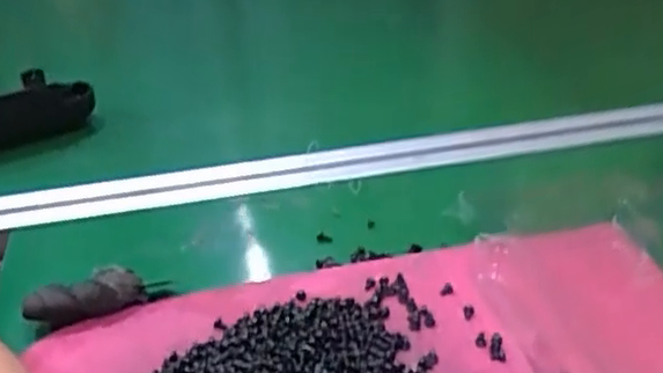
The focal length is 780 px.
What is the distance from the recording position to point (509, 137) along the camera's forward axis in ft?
1.716

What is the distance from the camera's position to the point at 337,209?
1.451 feet

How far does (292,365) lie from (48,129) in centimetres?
34.4

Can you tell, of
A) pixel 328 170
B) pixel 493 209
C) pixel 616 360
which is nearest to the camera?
pixel 616 360

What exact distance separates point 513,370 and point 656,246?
14.2 centimetres

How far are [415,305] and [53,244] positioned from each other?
0.224 meters

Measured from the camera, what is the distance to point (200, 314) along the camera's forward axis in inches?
14.19

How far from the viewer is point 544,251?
1.255 feet

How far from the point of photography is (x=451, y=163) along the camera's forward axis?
0.504m

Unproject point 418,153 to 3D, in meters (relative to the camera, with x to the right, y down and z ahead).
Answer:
(0.057, -0.021, 0.508)

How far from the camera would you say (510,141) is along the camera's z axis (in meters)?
0.518

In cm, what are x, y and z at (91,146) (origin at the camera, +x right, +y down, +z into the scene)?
(-17.1, -2.8, 55.3)

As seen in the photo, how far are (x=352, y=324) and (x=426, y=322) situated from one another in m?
0.034

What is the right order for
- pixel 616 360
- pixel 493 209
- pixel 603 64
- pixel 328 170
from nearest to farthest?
pixel 616 360 < pixel 493 209 < pixel 328 170 < pixel 603 64

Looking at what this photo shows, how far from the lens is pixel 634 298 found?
0.355 meters

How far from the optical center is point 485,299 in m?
0.360

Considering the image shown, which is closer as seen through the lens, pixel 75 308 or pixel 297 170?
pixel 75 308

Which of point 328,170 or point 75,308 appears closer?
point 75,308

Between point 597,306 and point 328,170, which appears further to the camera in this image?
point 328,170

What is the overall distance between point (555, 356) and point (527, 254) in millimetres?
64

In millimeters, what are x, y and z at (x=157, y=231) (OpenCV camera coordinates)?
(-98, 25, 436)

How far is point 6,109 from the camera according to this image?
22.98 inches

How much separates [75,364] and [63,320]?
0.030m
